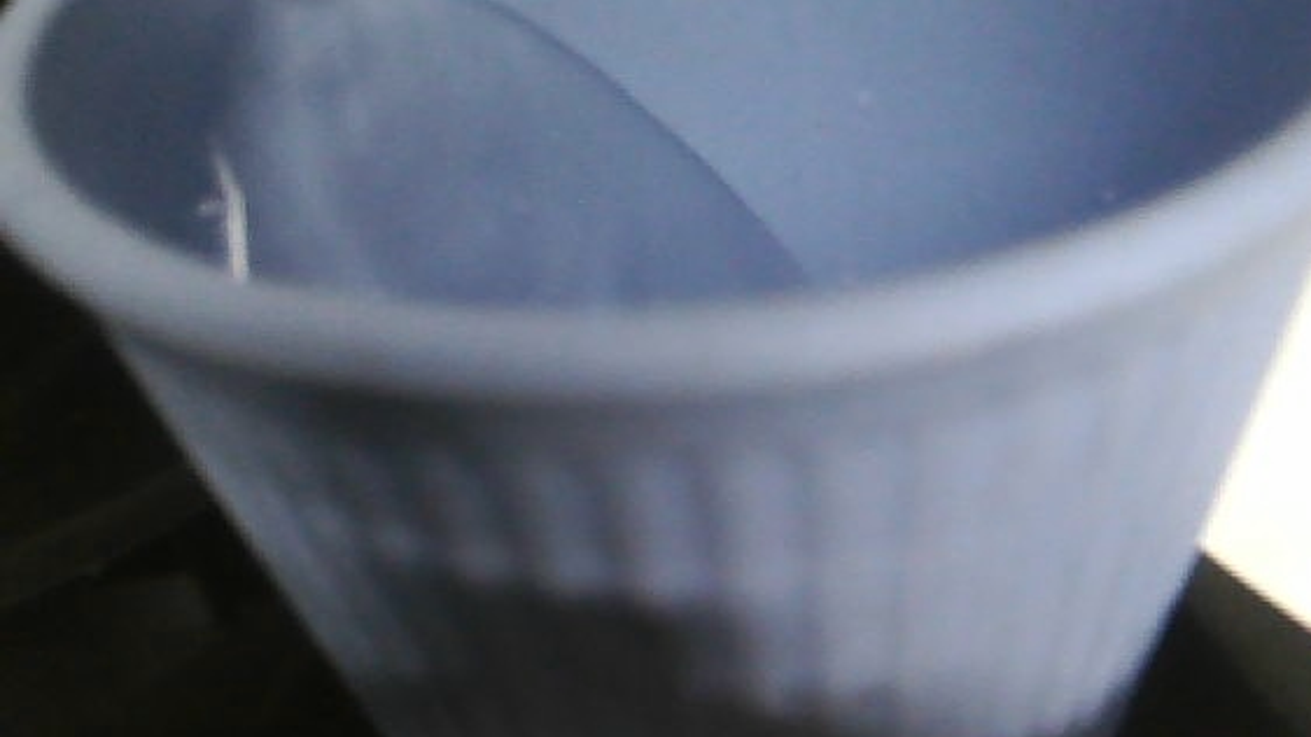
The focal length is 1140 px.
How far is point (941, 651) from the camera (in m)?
0.064
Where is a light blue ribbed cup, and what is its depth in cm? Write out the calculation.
Position in the image: (805, 570)
Endpoints: (89, 306), (1288, 306)
Apparent size = 1288 - 89 = 1199 px
Real size ≈ 5.8 cm
Depth = focal length · real size / apparent size = 1140 · 5.8 / 1199 = 5.5 cm
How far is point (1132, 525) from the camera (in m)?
0.066
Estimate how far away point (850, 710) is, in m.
0.064
